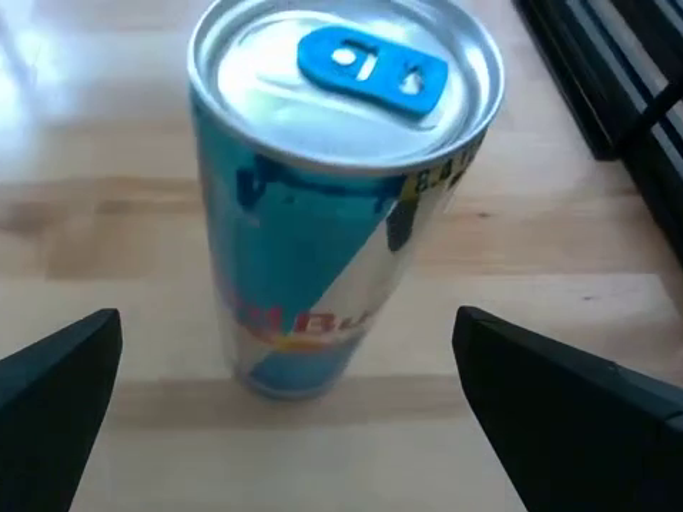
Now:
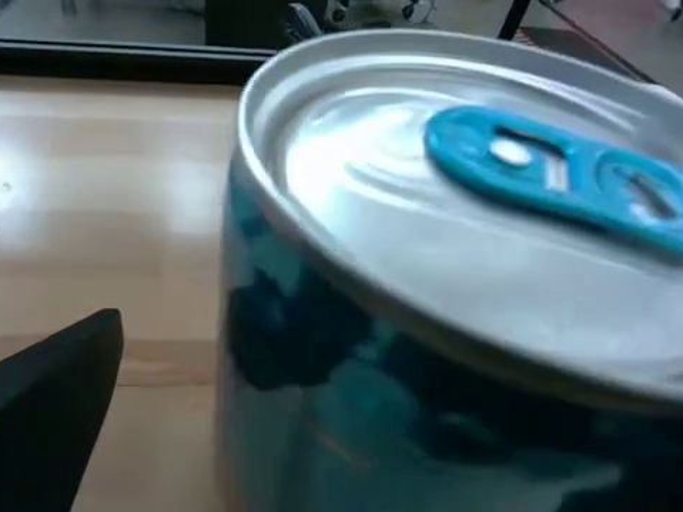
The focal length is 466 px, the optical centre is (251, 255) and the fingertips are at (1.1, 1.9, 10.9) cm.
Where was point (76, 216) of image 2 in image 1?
[111, 84]
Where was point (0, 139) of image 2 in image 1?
[43, 18]
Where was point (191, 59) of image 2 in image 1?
out of view
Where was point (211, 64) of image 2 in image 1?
out of view
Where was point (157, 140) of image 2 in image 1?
[172, 13]
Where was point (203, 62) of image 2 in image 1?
out of view
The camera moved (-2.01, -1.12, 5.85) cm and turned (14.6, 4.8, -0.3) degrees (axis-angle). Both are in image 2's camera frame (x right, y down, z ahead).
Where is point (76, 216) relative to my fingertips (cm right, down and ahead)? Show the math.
Match in image 1: (111, 84)
Lens distortion: small
Without the rotation = (111, 84) rotated by (-14.6, -4.8, 0.3) degrees = (77, 206)
Parallax in y = 206 - 216 = -10 px
Pixels from centre = 206 - 255 = -49 px
Depth = (focal length · move down - pixels from centre · move ahead) / parallax = (466 · (-1.12) - (-49) · 5.85) / (-10) = (-521.92 - (-286.65)) / (-10) = -235.27 / (-10) = 23.5 cm
Right of the camera = (x - centre x) · depth / focal length = (76 - 251) · 23.5 / 466 = -8.8 cm
Down from the camera = (y - centre y) · depth / focal length = (216 - 255) · 23.5 / 466 = -2.0 cm
Offset = (right, down, depth) - fingertips = (-8.8, -2.0, 23.5) - (1.1, 1.9, 10.9) = (-9.9, -3.9, 12.6) cm
Would closing now pinch that exact spot? no
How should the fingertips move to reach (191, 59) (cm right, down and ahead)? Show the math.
Match in image 1: out of view, so can't triangulate
Depth by eye ≈ 32.0 cm
Right of the camera = (x - centre x) · depth / focal length = (191 - 251) · 32.0 / 466 = -4.1 cm
Down from the camera = (y - centre y) · depth / focal length = (59 - 255) · 32.0 / 466 = -13.5 cm
Offset = (right, down, depth) - fingertips = (-4.1, -13.5, 32.0) - (1.1, 1.9, 10.9) = (-5.2, -15.4, 21.1) cm
Would closing now pinch that exact spot? no
